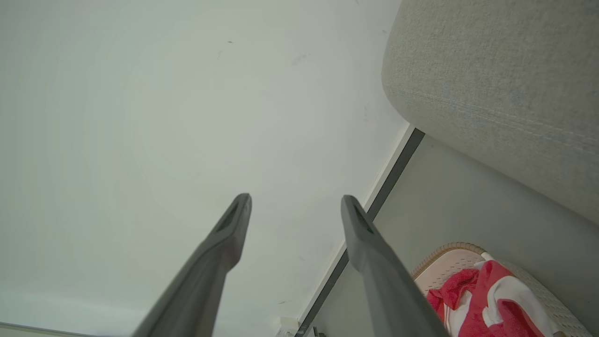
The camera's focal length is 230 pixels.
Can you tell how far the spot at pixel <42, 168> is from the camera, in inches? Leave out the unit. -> 23.7
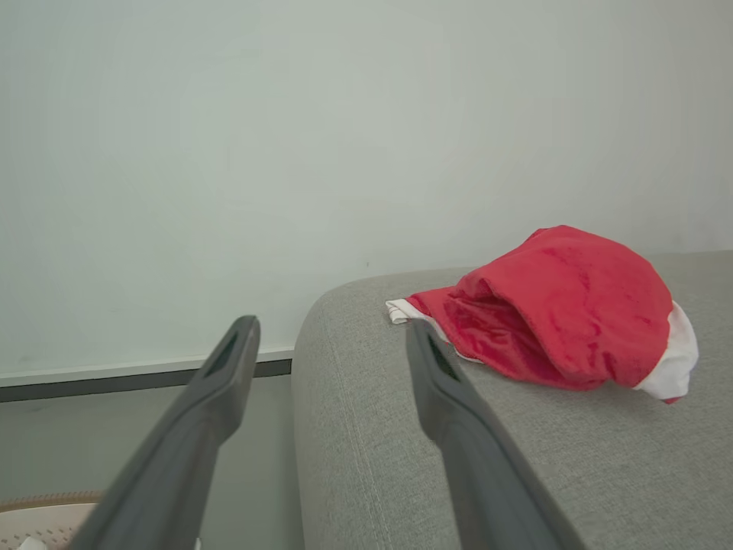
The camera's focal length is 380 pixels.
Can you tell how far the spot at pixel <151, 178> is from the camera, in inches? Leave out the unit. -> 23.4
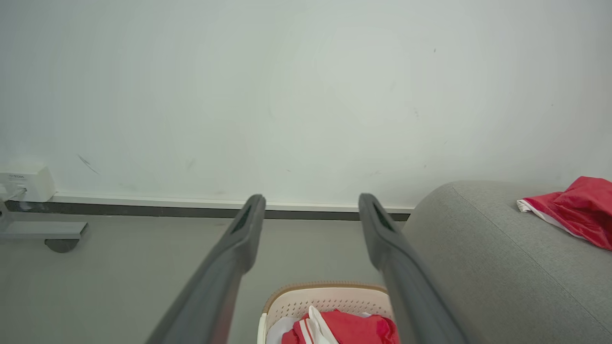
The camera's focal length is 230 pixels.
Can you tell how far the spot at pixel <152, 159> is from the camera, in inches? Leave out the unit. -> 24.9
